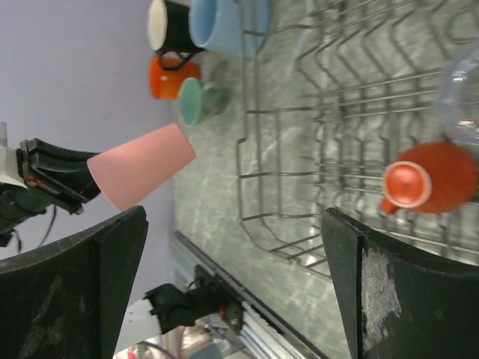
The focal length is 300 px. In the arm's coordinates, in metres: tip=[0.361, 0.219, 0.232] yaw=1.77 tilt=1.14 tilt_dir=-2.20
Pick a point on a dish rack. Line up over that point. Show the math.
Dish rack: pixel (376, 55)
Spot straight below the gripper: (400, 183)
Offset right in the image ≈ -0.067 m
Offset up in the image ≈ 0.123 m
Image right, in the arm's axes = (cos(yaw), sin(yaw)) = (cos(1.77), sin(1.77)) = (-0.198, 0.980)
Image up, in the arm's axes = (-sin(yaw), cos(yaw)) = (-0.980, -0.198)
Move = offset right · image right + offset up · image up = -0.067 · (-0.198, 0.980) + 0.123 · (-0.980, -0.198) = (-0.107, -0.090) m
New position = tip + move = (0.361, 0.219) + (-0.107, -0.090) = (0.254, 0.129) m
Length of the move = √((-0.107)² + (-0.090)²) = 0.140 m
Lined up already (within 0.02 m)? 0.140 ≥ 0.02, so no
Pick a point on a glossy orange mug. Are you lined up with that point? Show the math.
Glossy orange mug: pixel (431, 179)
Spot straight below the gripper: (400, 183)
Offset right in the image ≈ 0.022 m
Offset up in the image ≈ 0.006 m
Image right, in the arm's axes = (cos(yaw), sin(yaw)) = (cos(1.77), sin(1.77)) = (-0.198, 0.980)
Image up, in the arm's axes = (-sin(yaw), cos(yaw)) = (-0.980, -0.198)
Move = offset right · image right + offset up · image up = 0.022 · (-0.198, 0.980) + 0.006 · (-0.980, -0.198) = (-0.010, 0.020) m
New position = tip + move = (0.361, 0.219) + (-0.010, 0.020) = (0.351, 0.239) m
Length of the move = √((-0.010)² + 0.020²) = 0.022 m
Lined up (within 0.02 m)? 0.022 ≥ 0.02, so no
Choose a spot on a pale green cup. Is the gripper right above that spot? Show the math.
Pale green cup: pixel (202, 100)
Spot straight below the gripper: (400, 183)
Offset right in the image ≈ -0.361 m
Offset up in the image ≈ 0.097 m
Image right, in the arm's axes = (cos(yaw), sin(yaw)) = (cos(1.77), sin(1.77)) = (-0.198, 0.980)
Image up, in the arm's axes = (-sin(yaw), cos(yaw)) = (-0.980, -0.198)
Move = offset right · image right + offset up · image up = -0.361 · (-0.198, 0.980) + 0.097 · (-0.980, -0.198) = (-0.024, -0.373) m
New position = tip + move = (0.361, 0.219) + (-0.024, -0.373) = (0.337, -0.154) m
Length of the move = √((-0.024)² + (-0.373)²) = 0.374 m
Lined up (within 0.02 m)? 0.374 ≥ 0.02, so no
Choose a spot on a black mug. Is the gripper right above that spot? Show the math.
Black mug: pixel (168, 29)
Spot straight below the gripper: (400, 183)
Offset right in the image ≈ -0.379 m
Offset up in the image ≈ 0.211 m
Image right, in the arm's axes = (cos(yaw), sin(yaw)) = (cos(1.77), sin(1.77)) = (-0.198, 0.980)
Image up, in the arm's axes = (-sin(yaw), cos(yaw)) = (-0.980, -0.198)
Move = offset right · image right + offset up · image up = -0.379 · (-0.198, 0.980) + 0.211 · (-0.980, -0.198) = (-0.132, -0.413) m
New position = tip + move = (0.361, 0.219) + (-0.132, -0.413) = (0.229, -0.194) m
Length of the move = √((-0.132)² + (-0.413)²) = 0.434 m
Lined up (within 0.02 m)? 0.434 ≥ 0.02, so no
